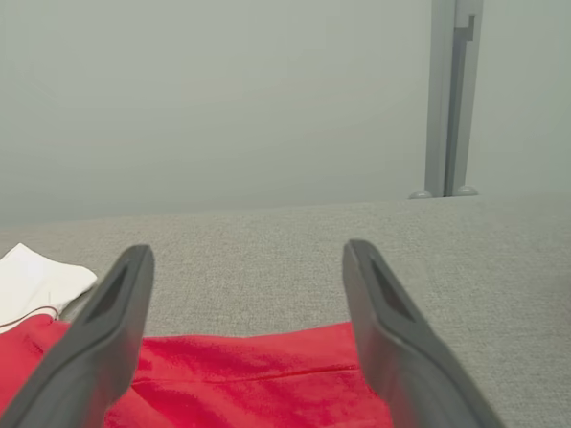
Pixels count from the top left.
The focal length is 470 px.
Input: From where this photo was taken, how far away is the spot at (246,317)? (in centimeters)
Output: The depth is 32.1 cm.
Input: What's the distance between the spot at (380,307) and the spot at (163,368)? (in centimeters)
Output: It's about 21.1 cm.
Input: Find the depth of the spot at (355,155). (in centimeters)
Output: It's about 76.5 cm away.
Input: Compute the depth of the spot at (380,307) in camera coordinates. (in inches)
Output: I'd say 3.6 in.
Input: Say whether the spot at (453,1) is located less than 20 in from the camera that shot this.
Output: No
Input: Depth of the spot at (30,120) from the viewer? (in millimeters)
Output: I'd estimate 761 mm.
